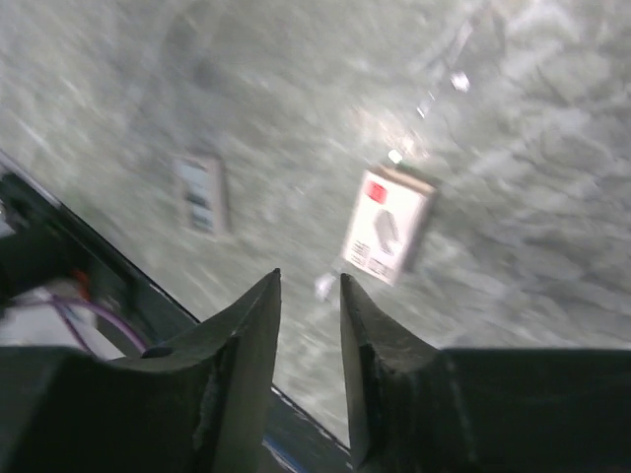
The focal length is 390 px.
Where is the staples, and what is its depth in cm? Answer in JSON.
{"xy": [201, 193], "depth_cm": 25.3}
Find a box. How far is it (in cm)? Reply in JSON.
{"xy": [386, 226], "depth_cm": 19.0}
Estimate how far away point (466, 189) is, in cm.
18.2
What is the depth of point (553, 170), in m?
0.162
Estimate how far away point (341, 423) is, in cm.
28.6
